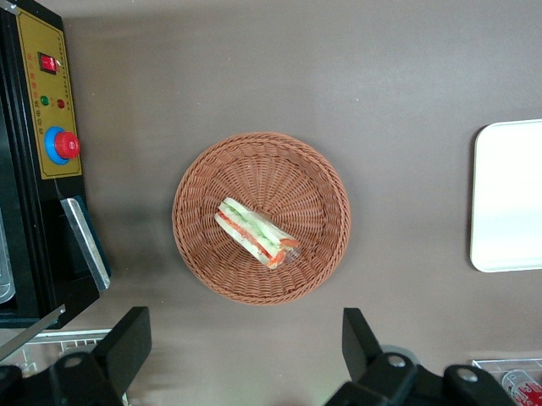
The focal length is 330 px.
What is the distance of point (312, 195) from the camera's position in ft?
1.873

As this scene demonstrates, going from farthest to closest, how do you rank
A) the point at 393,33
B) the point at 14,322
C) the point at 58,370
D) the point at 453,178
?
the point at 453,178
the point at 393,33
the point at 14,322
the point at 58,370

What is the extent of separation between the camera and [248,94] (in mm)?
551

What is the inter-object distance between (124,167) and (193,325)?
329mm

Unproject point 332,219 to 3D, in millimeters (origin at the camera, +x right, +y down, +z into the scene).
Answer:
(100, 21, 559)

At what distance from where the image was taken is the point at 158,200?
595mm

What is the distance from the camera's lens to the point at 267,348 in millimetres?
651

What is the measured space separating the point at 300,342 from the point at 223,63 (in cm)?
53.3

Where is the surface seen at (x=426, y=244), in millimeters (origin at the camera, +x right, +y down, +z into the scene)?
(278, 67, 595)

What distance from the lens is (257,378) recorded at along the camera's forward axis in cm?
66.6

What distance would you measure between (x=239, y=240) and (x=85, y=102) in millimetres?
359

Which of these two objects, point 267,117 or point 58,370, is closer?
point 58,370

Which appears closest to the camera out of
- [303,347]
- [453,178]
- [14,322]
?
[14,322]

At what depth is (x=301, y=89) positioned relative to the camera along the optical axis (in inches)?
21.53

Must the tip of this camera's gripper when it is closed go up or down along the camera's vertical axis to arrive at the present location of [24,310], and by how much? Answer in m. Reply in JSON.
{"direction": "down", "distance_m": 0.095}

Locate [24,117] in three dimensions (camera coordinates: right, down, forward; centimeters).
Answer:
(-33.4, -12.0, 43.8)

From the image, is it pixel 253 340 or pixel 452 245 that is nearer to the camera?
pixel 452 245

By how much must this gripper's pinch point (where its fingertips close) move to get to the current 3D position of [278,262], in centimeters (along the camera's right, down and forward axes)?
(1.9, 2.9, 31.8)

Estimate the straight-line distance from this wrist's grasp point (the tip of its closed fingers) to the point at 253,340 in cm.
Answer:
53.0

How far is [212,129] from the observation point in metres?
0.565

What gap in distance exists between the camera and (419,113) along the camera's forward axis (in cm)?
54.8

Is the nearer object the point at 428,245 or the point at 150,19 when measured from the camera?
the point at 150,19

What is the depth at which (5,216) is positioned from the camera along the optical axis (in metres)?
0.440

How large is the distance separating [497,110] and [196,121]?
506 mm

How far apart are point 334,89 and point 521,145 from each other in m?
0.331

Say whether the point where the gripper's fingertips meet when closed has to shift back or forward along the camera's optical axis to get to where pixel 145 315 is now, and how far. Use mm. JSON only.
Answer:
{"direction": "back", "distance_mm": 19}

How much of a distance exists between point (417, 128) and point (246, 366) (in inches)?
21.85
